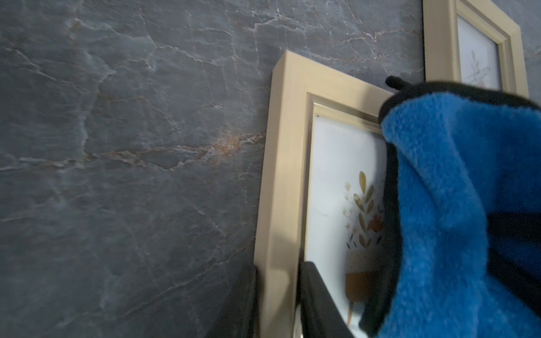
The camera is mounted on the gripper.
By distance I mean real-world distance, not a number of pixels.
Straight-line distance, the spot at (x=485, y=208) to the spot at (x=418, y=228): 3 centimeters.
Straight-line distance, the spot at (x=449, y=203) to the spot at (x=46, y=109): 18 centimeters.
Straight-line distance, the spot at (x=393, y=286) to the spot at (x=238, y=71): 13 centimeters.
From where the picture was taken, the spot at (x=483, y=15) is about 20 centimeters away.
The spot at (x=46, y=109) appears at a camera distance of 8 centimeters.
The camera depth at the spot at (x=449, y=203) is 9 centimeters.
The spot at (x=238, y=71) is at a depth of 11 centimeters.
